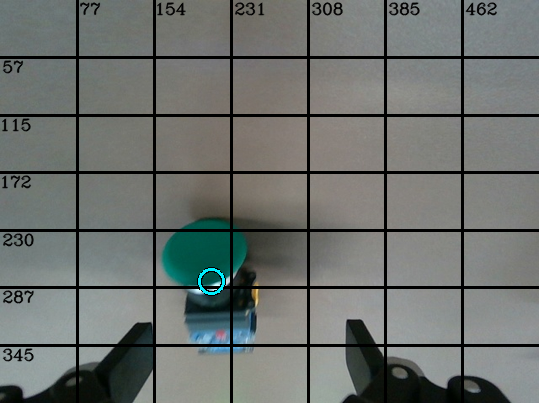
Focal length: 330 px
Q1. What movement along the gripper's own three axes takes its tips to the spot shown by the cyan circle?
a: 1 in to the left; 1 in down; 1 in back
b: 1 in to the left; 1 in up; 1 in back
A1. b

